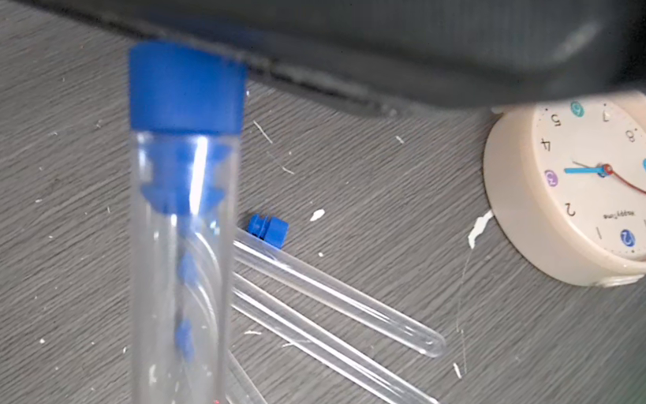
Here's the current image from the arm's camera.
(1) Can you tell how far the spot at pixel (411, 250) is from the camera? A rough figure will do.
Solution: 344mm
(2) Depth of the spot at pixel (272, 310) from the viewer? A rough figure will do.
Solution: 284mm
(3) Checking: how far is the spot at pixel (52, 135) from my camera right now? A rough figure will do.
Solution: 260mm
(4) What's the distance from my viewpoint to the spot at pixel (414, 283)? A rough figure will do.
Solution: 336mm
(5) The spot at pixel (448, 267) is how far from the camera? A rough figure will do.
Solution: 353mm
